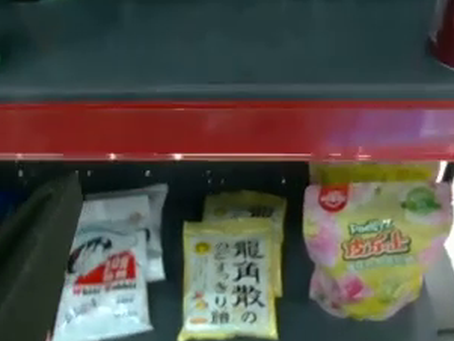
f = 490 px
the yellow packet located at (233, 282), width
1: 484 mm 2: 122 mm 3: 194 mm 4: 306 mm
2: 122 mm
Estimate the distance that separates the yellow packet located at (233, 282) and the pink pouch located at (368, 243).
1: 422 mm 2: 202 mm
2: 202 mm
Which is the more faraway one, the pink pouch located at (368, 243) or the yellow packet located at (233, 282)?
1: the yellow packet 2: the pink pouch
1: the yellow packet
